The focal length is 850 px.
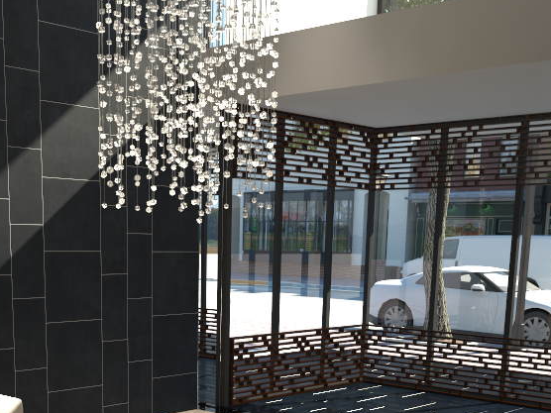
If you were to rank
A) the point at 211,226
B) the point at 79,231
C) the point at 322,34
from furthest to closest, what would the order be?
the point at 211,226
the point at 322,34
the point at 79,231

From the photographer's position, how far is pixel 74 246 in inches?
271

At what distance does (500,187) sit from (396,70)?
8.03ft

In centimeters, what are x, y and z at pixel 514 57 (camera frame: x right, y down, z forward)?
(163, -97, 637)

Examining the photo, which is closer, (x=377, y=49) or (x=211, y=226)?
(x=377, y=49)

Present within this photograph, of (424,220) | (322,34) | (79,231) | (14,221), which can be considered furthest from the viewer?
(424,220)

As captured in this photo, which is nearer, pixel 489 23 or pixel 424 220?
pixel 489 23

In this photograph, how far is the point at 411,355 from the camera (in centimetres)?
932

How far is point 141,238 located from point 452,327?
3.61 meters

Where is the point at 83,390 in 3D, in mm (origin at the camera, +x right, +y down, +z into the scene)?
(-1589, 1494, 6890)

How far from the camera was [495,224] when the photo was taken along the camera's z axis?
350 inches

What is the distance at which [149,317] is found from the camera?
24.5 feet

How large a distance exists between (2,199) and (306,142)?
3583 mm

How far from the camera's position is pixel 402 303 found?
376 inches

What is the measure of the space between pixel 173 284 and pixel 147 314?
0.40 meters

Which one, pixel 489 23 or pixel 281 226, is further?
pixel 281 226

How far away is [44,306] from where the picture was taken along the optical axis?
6640 millimetres

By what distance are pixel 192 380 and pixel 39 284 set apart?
1908 millimetres

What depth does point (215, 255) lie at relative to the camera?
318 inches

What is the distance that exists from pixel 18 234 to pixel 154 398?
1.97m

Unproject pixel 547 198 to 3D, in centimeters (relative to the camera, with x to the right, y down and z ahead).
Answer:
(259, -4, 857)

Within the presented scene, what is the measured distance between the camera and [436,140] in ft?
30.7

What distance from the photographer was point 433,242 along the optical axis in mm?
9344
